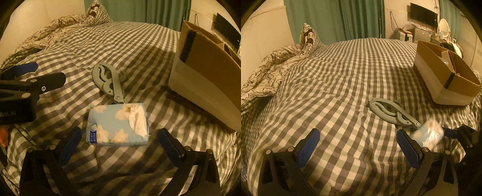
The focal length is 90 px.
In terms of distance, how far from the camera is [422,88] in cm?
21.9

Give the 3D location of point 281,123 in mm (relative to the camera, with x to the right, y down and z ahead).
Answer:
(-109, 29, 96)

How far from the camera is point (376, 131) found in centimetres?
16.7

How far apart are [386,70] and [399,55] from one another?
0.143m

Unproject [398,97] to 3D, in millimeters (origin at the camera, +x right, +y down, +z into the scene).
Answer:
(100, -14, 218)

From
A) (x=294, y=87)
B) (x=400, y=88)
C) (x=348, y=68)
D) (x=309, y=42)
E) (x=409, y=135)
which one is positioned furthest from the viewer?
(x=309, y=42)

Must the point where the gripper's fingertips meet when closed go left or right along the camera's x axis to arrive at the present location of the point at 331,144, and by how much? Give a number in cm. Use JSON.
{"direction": "left", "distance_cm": 3.3}

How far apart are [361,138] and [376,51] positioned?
36.5cm

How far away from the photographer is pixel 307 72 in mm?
255

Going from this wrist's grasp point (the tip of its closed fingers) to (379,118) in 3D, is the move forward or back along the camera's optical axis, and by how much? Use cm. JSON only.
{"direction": "forward", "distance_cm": 5.6}

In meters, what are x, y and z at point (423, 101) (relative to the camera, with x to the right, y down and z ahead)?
(0.171, -0.006, 0.197)

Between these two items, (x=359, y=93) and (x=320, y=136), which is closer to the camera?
(x=320, y=136)

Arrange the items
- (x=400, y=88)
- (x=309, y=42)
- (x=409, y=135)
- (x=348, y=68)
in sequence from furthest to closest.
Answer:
(x=309, y=42) > (x=348, y=68) > (x=400, y=88) > (x=409, y=135)

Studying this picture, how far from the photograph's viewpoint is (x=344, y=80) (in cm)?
25.8

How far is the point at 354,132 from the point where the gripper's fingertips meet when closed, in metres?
0.014

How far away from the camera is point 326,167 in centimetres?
7.9

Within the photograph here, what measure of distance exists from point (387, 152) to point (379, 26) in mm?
2292

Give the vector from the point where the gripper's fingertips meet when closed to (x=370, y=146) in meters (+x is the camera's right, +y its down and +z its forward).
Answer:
(0.021, 0.036, 0.012)

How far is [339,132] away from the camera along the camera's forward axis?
0.125 meters

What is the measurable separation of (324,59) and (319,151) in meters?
0.374

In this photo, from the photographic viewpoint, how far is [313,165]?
7.4 centimetres

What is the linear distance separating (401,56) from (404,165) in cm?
38.9

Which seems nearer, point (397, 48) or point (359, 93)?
point (359, 93)

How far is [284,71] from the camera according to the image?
278 mm

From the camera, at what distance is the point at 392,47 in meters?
0.383

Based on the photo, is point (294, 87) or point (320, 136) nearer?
point (320, 136)

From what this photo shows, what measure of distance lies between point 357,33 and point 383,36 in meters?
0.581
